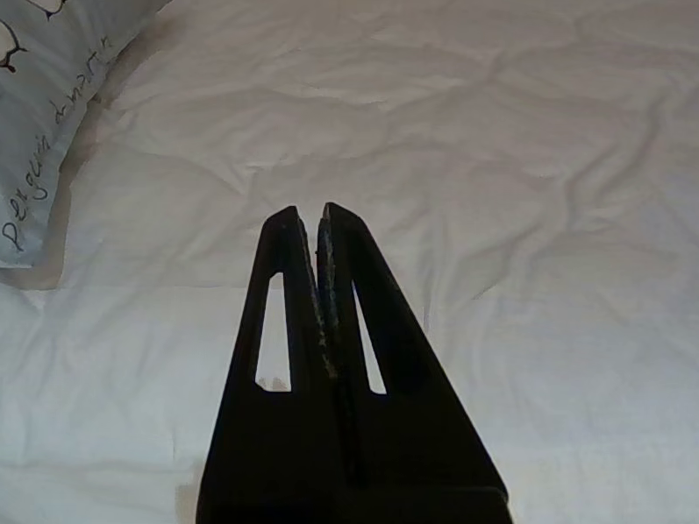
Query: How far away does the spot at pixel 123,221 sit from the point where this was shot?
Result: approximately 48.5cm
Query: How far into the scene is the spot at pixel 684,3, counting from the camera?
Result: approximately 94.1cm
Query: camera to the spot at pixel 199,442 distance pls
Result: approximately 36.6cm
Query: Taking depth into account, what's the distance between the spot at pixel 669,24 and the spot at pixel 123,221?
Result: approximately 83.2cm
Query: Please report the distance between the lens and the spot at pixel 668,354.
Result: approximately 44.0cm
